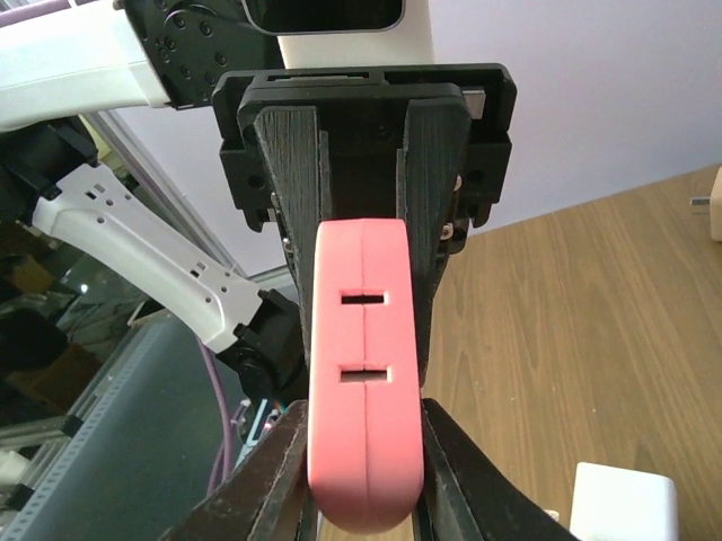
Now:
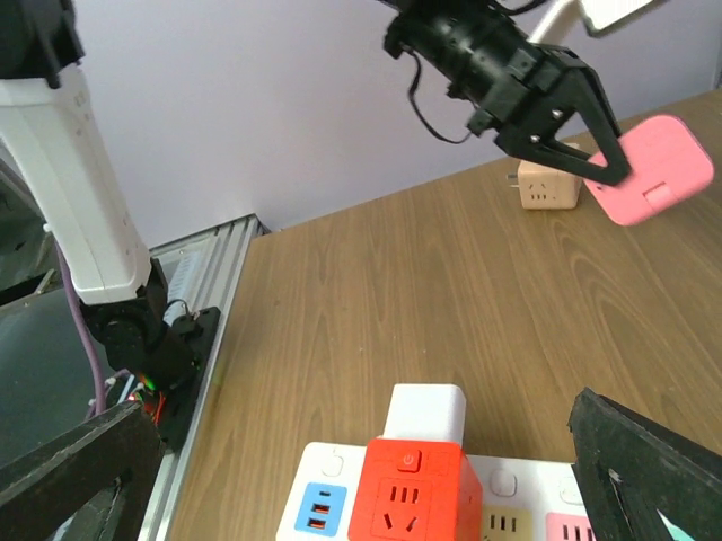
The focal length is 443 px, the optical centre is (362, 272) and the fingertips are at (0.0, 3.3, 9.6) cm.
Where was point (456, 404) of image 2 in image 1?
[671, 500]
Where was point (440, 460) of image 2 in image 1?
out of view
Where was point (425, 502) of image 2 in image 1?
out of view
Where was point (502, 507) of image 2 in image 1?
out of view
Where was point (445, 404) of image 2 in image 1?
[656, 502]
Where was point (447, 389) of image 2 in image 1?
[656, 482]
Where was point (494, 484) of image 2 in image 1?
out of view
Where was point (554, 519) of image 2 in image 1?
out of view
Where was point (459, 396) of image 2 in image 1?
[672, 489]
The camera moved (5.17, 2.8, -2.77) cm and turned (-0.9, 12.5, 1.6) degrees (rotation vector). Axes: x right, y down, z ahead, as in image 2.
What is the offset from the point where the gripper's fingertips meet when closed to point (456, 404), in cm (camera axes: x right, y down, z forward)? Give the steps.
In image 1: (671, 500)
Lens distortion: small
Without the rotation = (671, 500) rotated by (0.9, -12.5, -1.6) degrees = (548, 460)
Parallax in x = 548 - 456 = 92 px
Pixels from centre = 548 - 362 = 186 px
Depth = (focal length · move right - pixels from centre · move ahead) / parallax = (443 · 5.17 - 186 · (-2.77)) / 92 = (2290.31 - (-515.22)) / 92 = 2805.53 / 92 = 30.5 cm
Right of the camera = (x - centre x) · depth / focal length = (456 - 362) · 30.5 / 443 = 6.5 cm
Down from the camera = (y - centre y) · depth / focal length = (404 - 272) · 30.5 / 443 = 9.1 cm
Offset = (right, down, depth) - fingertips = (6.5, 9.1, 30.5) - (0.0, 3.3, 9.6) = (6.5, 5.8, 20.9) cm
Would closing now pinch that exact spot? no
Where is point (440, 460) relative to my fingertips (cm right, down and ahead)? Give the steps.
In image 1: out of view, so can't triangulate
Depth ≈ 24.9 cm
Right of the camera = (x - centre x) · depth / focal length = (440 - 362) · 24.9 / 443 = 4.4 cm
Down from the camera = (y - centre y) · depth / focal length = (460 - 272) · 24.9 / 443 = 10.6 cm
Offset = (right, down, depth) - fingertips = (4.4, 10.6, 24.9) - (0.0, 3.3, 9.6) = (4.4, 7.3, 15.3) cm
Would closing now pinch that exact spot? no
